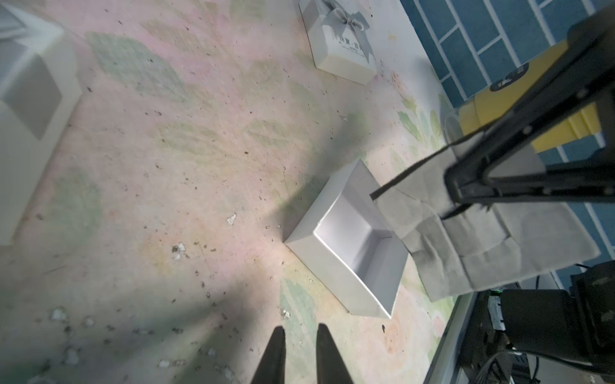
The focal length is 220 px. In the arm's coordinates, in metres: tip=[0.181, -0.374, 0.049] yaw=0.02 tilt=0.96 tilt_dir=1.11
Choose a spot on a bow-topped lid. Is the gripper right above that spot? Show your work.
Bow-topped lid: at (340, 36)
Going straight down, the gripper lands at: (268, 320)
Offset right in the picture ≈ 0.051 m
Offset up in the picture ≈ 0.226 m
Picture right, in the arm's axes = (cos(yaw), sin(yaw)) = (cos(0.02), sin(0.02)) = (1.000, 0.020)
Picture up, in the arm's axes = (-sin(yaw), cos(yaw)) = (-0.020, 1.000)
Move = offset right × picture right + offset up × picture up = 0.051 × (1.000, 0.020) + 0.226 × (-0.020, 1.000) = (0.046, 0.227) m
New position = tip + move = (0.181, -0.374) + (0.046, 0.227) = (0.227, -0.147) m
Distance to move = √(0.046² + 0.227²) = 0.232 m
Lined up (within 0.02 m)? 0.232 ≥ 0.02, so no
